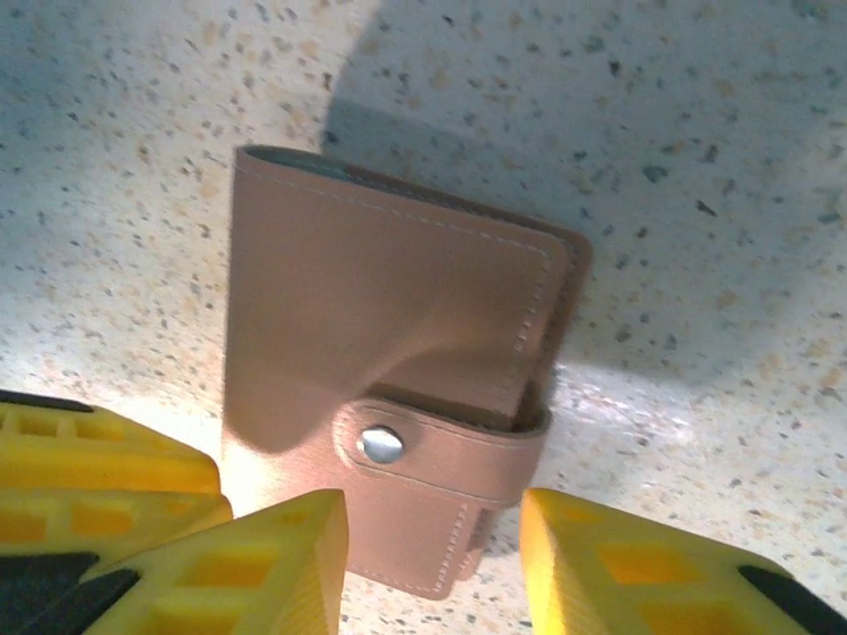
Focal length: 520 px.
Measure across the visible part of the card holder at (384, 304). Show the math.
Actual size ≈ 7.7 cm
Edges: (227, 333), (546, 428)
Size in pixels = sqrt((546 - 227)^2 + (428 - 333)^2) = 333 px
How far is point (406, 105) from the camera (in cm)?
11.0
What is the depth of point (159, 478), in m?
0.12
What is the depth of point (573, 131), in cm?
10.2
